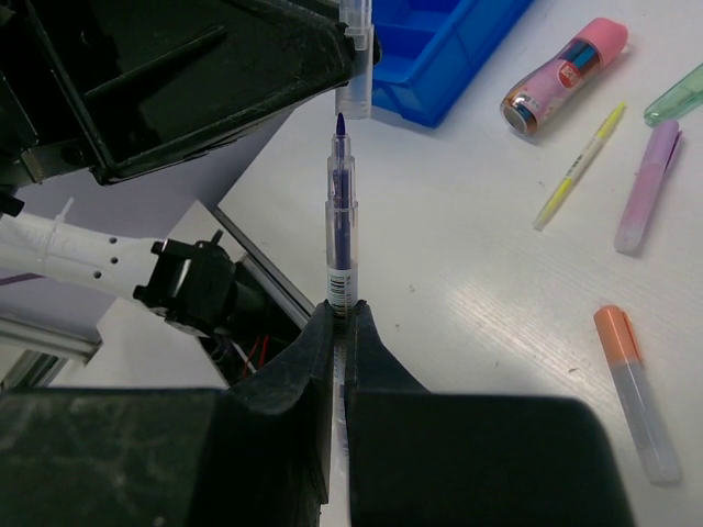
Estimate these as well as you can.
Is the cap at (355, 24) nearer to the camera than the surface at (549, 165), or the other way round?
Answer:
The cap at (355, 24).
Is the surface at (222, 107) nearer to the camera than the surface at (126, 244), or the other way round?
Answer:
The surface at (222, 107).
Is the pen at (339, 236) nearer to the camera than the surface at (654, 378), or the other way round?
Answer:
The pen at (339, 236).
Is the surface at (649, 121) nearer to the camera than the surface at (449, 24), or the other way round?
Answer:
The surface at (649, 121).
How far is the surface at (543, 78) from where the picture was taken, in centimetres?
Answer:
~40.9 centimeters.
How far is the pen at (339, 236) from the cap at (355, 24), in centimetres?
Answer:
~5.8 centimeters.
